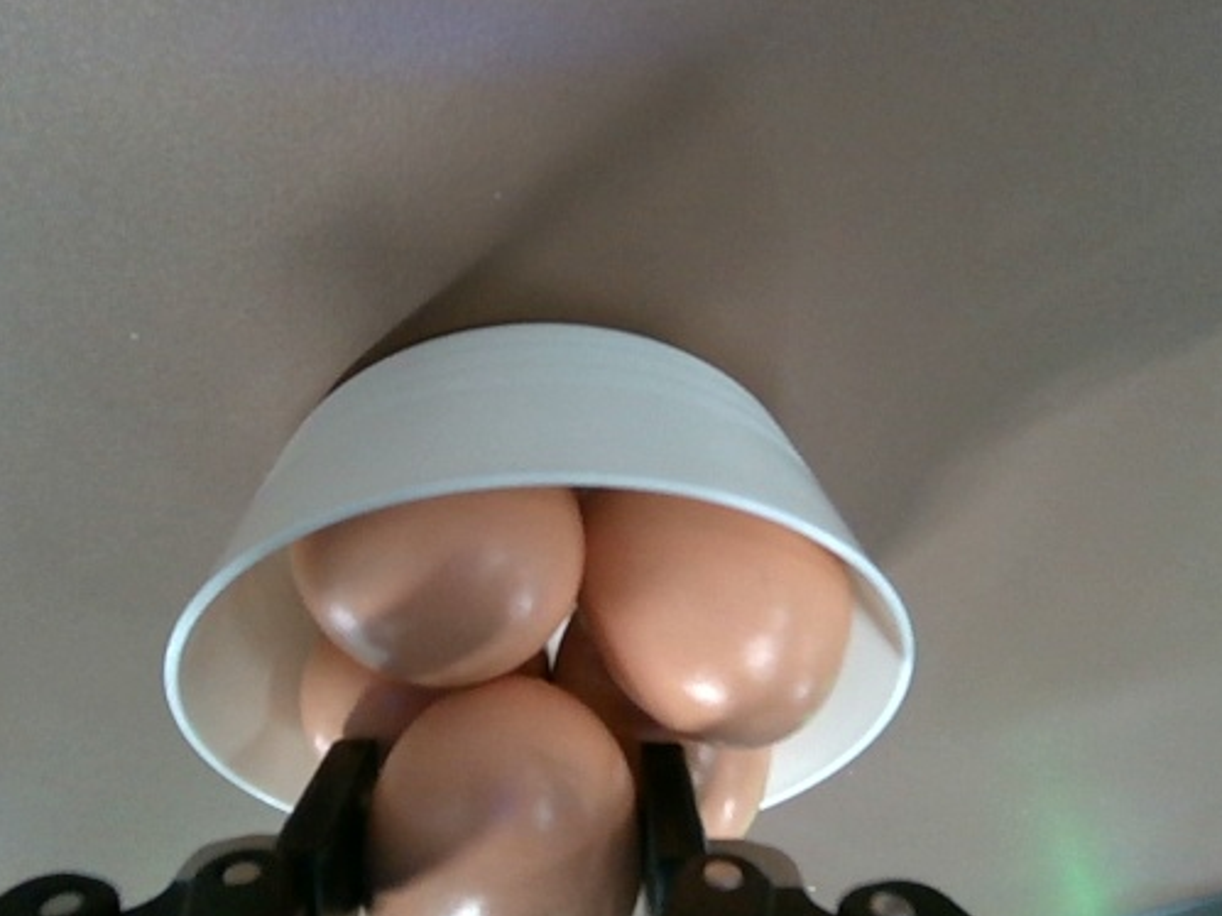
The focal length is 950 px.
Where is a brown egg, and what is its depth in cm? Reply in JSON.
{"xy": [500, 831], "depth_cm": 12.3}
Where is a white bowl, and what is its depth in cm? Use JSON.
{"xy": [527, 402], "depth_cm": 12.1}
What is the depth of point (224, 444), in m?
0.171
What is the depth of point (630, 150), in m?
0.133
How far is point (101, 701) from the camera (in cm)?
23.6
